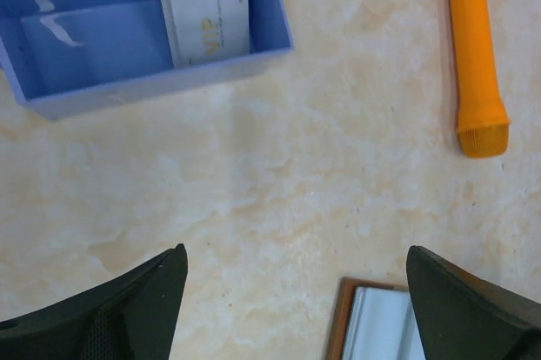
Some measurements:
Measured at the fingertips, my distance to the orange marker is 29 cm.
